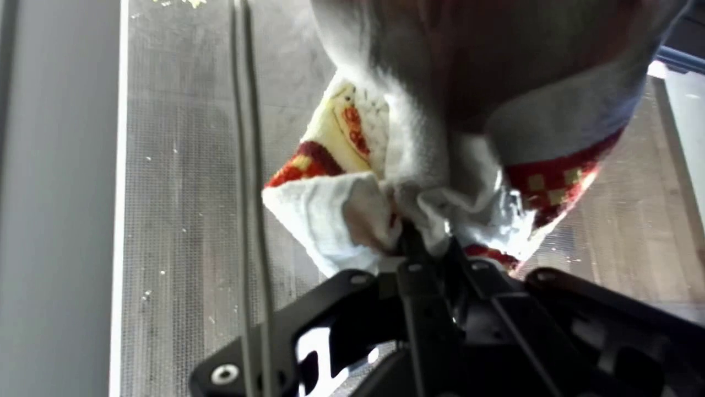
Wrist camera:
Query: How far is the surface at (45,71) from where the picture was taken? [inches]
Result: Approximately 16.1 inches.
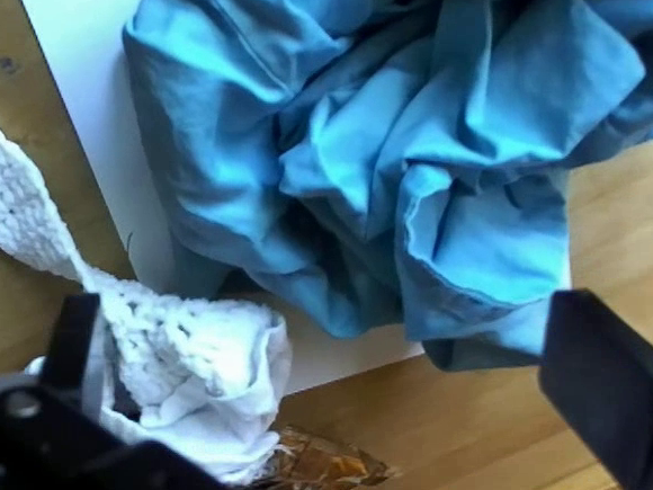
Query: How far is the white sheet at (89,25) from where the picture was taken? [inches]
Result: Approximately 13.1 inches.
